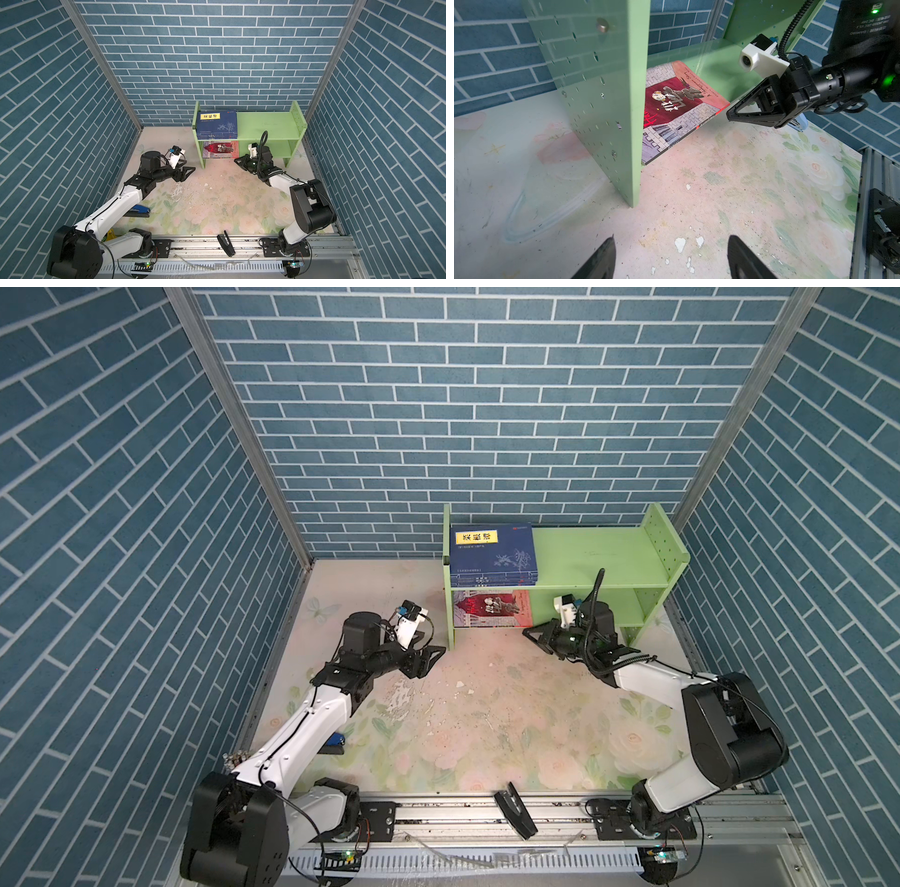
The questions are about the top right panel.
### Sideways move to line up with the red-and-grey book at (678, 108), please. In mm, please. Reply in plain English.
In the left-right direction, the red-and-grey book at (678, 108) is displaced from the claw by 14 mm to the right.

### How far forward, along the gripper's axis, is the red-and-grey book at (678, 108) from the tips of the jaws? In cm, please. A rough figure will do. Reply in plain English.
To be level with the red-and-grey book at (678, 108), the gripper must still advance 18 cm.

